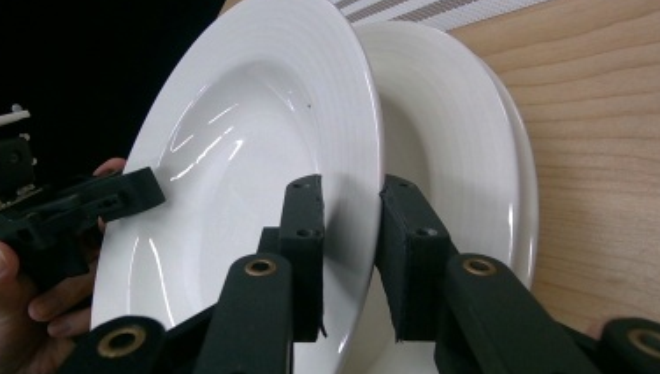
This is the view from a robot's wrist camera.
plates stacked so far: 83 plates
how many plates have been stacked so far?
83 plates have been stacked so far.
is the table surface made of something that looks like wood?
yes, it looks like light wood
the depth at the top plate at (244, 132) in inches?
8.3
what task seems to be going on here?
a gripper is lifting or placing a white plate at a stack of dishes.
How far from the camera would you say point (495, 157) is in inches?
4.7
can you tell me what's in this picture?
a dark gripper holds a white plate by its rim over more white dishes on a light wood table, with someone's hand and another dark gripper at the left.
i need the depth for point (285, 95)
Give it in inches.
7.0
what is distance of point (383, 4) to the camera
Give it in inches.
10.4
